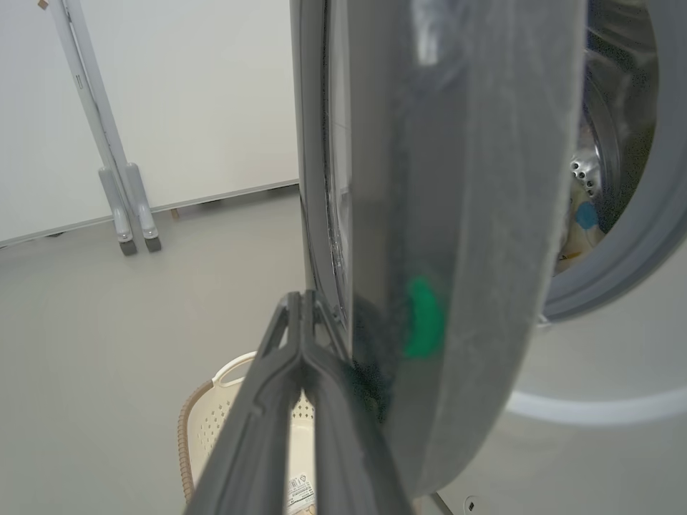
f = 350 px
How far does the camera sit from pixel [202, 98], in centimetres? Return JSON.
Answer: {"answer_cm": 109.5}
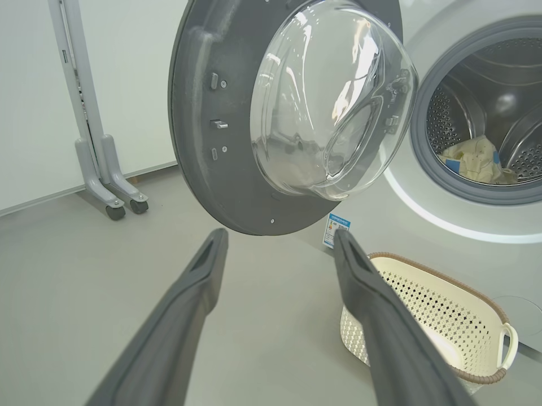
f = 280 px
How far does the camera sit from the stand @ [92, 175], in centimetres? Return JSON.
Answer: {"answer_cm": 104.3}
